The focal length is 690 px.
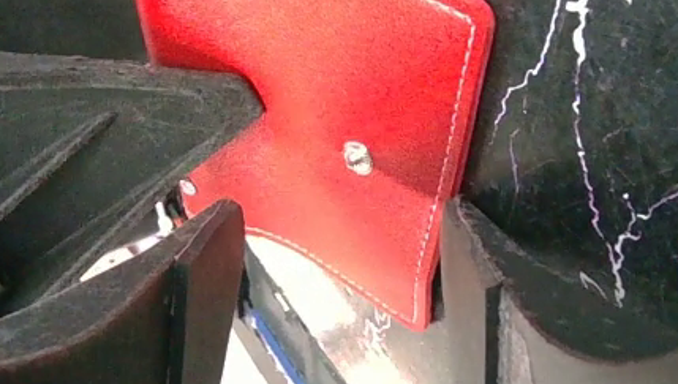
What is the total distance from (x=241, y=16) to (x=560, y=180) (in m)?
0.079

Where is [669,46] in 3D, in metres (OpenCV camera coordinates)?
(0.044, -0.020, 0.088)

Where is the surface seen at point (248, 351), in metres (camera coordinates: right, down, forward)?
(-0.053, 0.094, 0.422)

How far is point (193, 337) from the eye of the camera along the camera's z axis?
0.105 metres

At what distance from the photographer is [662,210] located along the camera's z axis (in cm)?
10.2

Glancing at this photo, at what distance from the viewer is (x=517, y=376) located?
7.3 centimetres

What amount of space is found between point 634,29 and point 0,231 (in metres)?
0.143

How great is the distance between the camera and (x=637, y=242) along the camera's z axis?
10.9 centimetres

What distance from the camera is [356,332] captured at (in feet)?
0.800

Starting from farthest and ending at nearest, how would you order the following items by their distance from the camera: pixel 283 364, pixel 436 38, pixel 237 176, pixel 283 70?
pixel 283 364 → pixel 237 176 → pixel 283 70 → pixel 436 38

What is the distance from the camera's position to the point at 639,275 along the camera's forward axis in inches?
4.39

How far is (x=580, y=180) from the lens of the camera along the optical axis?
114mm

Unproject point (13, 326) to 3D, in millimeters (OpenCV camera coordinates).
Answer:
(-37, 15, 82)

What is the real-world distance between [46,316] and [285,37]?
0.084 metres

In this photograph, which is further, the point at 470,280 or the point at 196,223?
the point at 196,223

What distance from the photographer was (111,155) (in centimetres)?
16.3

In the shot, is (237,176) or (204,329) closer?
(204,329)

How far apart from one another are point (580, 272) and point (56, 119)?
11.5 cm

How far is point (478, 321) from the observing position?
9.7cm

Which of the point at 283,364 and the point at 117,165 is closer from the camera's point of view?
the point at 117,165

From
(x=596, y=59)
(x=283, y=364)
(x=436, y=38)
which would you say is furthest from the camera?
(x=283, y=364)

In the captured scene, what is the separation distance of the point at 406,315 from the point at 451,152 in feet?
0.200

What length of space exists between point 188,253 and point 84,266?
0.234 ft
